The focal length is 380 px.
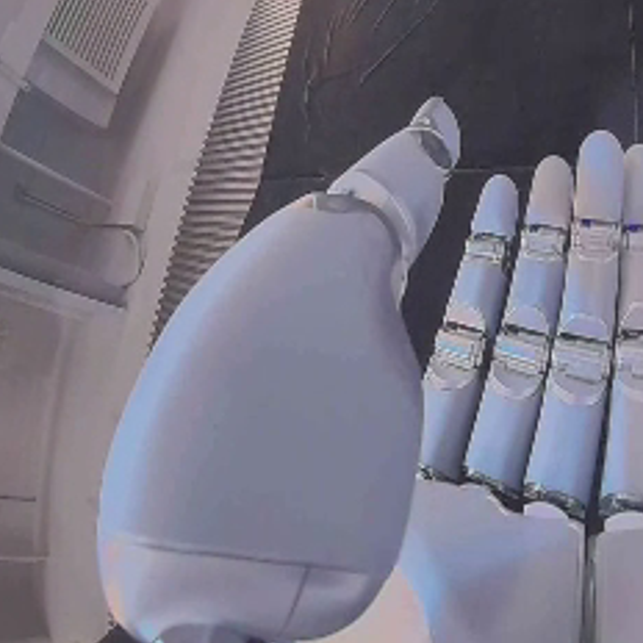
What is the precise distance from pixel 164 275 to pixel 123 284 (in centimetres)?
27.9

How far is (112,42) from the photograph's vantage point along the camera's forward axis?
4.513 feet

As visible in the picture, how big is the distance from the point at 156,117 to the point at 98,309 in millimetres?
739

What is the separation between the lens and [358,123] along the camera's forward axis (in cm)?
94.0

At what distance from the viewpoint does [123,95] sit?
149.4 cm

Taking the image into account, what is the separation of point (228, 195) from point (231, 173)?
7.0 centimetres

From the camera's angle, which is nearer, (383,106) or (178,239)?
(383,106)

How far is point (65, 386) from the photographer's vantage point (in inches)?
61.72

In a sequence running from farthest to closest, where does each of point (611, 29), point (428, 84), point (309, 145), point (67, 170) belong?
point (67, 170) → point (309, 145) → point (428, 84) → point (611, 29)

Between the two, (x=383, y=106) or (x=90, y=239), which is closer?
(x=383, y=106)

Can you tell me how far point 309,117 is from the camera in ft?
3.50

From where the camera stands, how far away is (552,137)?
618 millimetres

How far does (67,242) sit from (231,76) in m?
0.93

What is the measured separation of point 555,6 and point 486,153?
1.106 ft

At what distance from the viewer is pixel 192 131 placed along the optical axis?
160.8 cm

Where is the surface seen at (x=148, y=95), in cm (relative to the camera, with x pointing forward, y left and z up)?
(154.7, 83.2, 80.1)

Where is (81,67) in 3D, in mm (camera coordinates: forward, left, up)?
(1319, 1066, 815)

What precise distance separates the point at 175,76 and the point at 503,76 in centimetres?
150.3

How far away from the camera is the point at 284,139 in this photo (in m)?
1.13

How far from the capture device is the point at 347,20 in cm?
101.7

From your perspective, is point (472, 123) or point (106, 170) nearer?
point (472, 123)

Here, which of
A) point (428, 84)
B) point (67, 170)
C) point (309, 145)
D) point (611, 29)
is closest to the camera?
point (611, 29)

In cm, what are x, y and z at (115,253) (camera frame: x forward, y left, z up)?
(160.6, 95.0, 22.2)
